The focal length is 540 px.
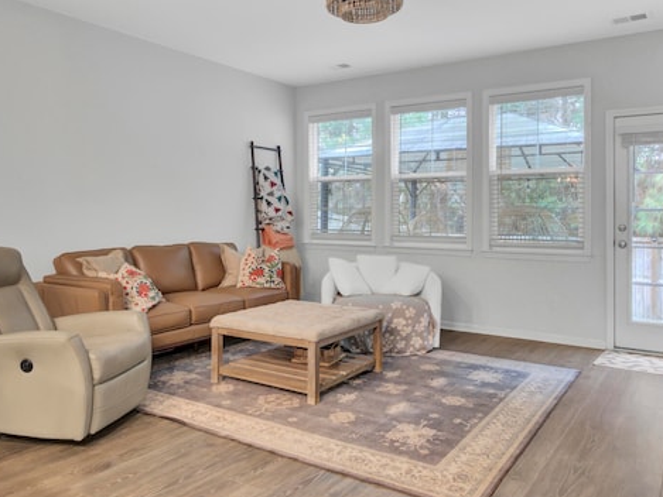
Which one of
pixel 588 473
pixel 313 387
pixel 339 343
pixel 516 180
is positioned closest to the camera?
pixel 588 473

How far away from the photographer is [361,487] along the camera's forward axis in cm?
231

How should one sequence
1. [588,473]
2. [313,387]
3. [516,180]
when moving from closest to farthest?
[588,473] → [313,387] → [516,180]

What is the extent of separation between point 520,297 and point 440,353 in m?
1.12

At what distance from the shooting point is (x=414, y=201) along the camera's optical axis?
5.64m

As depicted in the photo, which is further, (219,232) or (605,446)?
(219,232)

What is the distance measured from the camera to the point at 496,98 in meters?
5.01

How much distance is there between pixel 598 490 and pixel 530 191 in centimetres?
316

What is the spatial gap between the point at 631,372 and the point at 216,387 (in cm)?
296

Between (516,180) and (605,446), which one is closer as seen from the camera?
(605,446)

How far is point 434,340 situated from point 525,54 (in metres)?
2.76

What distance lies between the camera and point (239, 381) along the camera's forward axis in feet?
12.2

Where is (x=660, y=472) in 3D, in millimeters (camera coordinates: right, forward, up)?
(1482, 2375, -1008)

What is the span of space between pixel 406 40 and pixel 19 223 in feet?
11.1

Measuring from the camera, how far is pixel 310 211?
644cm

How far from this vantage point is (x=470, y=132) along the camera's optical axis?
5.17 meters

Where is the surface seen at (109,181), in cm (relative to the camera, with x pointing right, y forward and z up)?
(-185, 463, 57)

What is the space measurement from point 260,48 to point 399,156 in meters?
1.79

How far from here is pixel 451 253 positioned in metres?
5.35

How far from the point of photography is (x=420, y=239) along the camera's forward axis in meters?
5.60

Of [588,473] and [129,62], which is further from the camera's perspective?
[129,62]

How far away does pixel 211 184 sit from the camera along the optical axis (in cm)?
553

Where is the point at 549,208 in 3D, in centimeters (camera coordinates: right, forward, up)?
(199, 481, 37)
